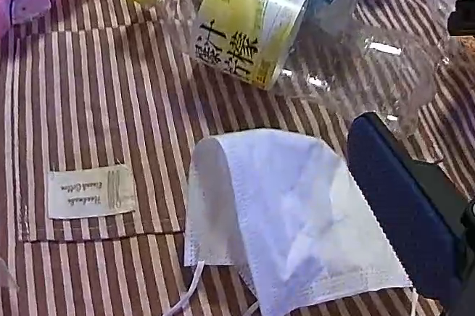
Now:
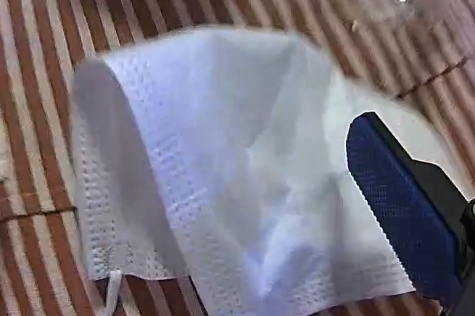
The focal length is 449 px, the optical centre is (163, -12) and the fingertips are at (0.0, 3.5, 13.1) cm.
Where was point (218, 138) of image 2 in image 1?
[268, 188]
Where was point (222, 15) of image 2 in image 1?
[274, 124]
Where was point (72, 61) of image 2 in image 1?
[179, 147]
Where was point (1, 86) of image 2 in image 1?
[133, 157]
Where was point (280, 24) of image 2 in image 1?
[310, 132]
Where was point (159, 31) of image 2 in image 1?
[235, 130]
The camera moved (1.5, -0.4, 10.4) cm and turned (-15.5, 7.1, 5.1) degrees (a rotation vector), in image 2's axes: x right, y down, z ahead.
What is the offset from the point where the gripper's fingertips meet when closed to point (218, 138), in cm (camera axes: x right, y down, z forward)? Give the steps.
Same point in image 1: (268, 188)
Lens distortion: too large to triangulate
Estimated depth ≈ 10.7 cm
Right of the camera ≈ 1.4 cm
Down from the camera ≈ 3.7 cm
From the fingertips = (right, down, depth) − fingertips = (1.4, 3.7, 10.7) − (0.0, 3.5, 13.1) = (1.4, 0.2, -2.4) cm
Would closing now pinch that exact spot? yes
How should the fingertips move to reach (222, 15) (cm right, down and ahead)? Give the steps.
Same point in image 1: (274, 124)
Lens distortion: too large to triangulate
Estimated depth ≈ 16.7 cm
Right of the camera = (x − centre x) × depth / focal length = (222 − 163) × 16.7 / 449 = 2.2 cm
Down from the camera = (y − centre y) × depth / focal length = (15 − (-12)) × 16.7 / 449 = 1.0 cm
From the fingertips = (right, down, depth) − fingertips = (2.2, 1.0, 16.7) − (0.0, 3.5, 13.1) = (2.2, -2.5, 3.6) cm
Would closing now pinch that exact spot? no
